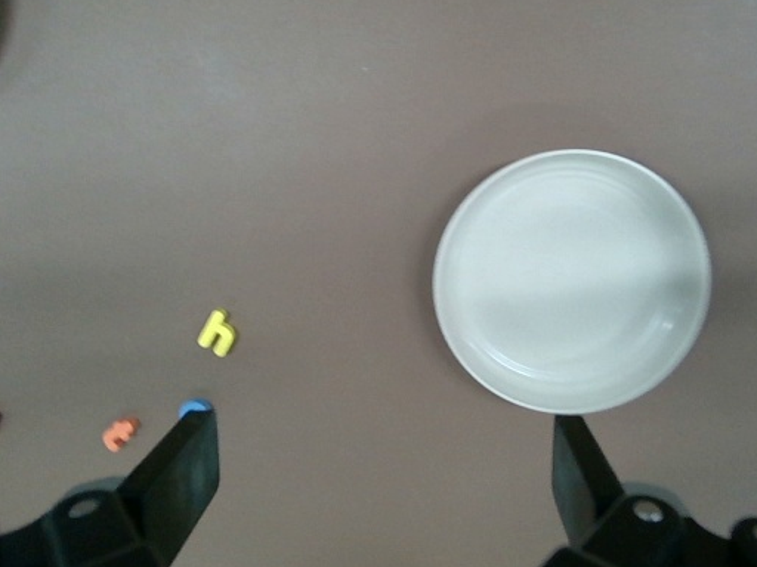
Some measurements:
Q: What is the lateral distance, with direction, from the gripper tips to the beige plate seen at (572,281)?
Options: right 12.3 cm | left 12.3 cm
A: right 12.3 cm
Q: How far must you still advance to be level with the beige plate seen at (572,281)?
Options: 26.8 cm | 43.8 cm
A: 26.8 cm
